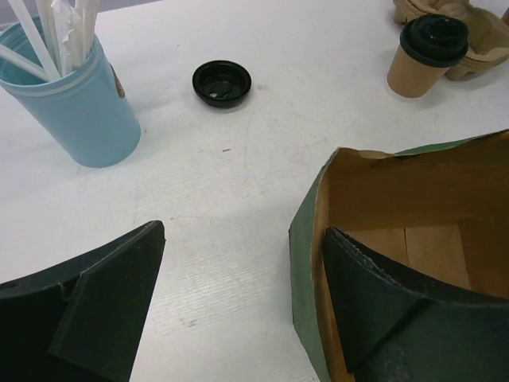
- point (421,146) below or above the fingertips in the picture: above
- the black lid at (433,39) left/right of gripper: right
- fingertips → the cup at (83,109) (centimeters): 28
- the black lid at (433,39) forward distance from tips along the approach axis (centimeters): 34
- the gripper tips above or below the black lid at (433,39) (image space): below
